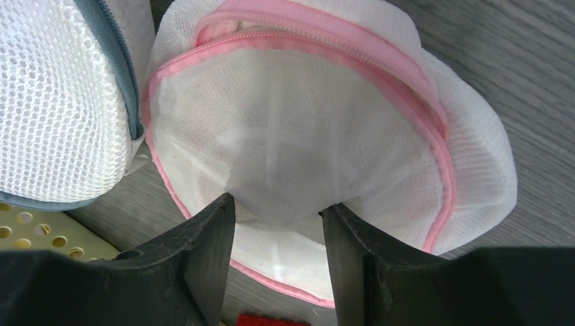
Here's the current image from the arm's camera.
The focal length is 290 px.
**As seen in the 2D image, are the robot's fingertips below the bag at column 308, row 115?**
yes

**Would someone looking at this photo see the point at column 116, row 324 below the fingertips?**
yes

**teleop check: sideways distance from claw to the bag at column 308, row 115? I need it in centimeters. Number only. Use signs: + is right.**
1.2

